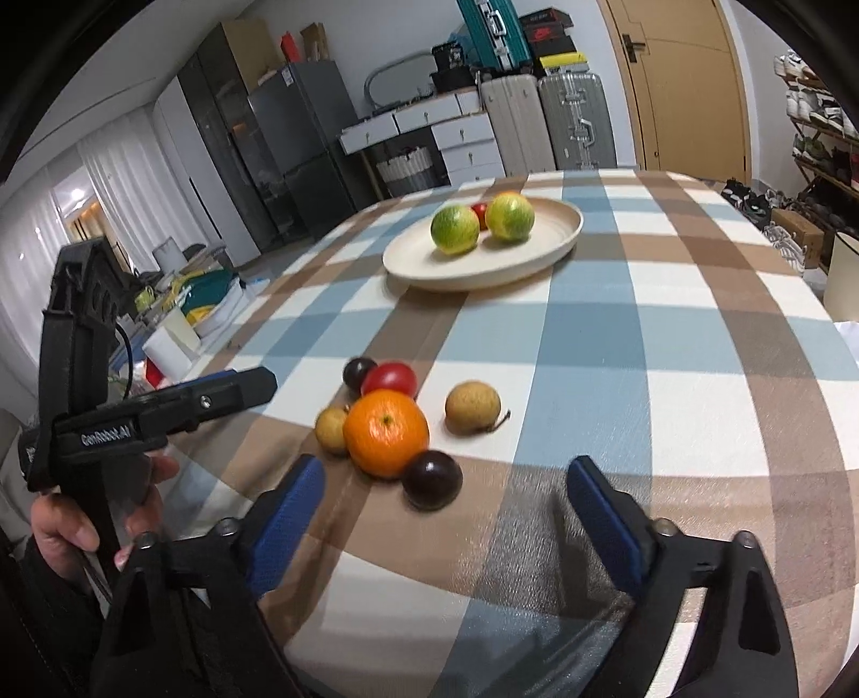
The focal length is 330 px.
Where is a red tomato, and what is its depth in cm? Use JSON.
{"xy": [389, 376], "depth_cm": 17.6}
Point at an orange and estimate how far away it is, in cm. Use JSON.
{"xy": [386, 430], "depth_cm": 14.3}
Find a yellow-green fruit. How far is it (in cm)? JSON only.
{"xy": [472, 406], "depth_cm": 15.2}
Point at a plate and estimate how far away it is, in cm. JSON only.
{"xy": [413, 257], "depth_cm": 33.4}
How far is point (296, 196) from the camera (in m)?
2.05
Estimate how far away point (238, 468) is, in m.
0.20
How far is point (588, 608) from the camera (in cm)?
9.0
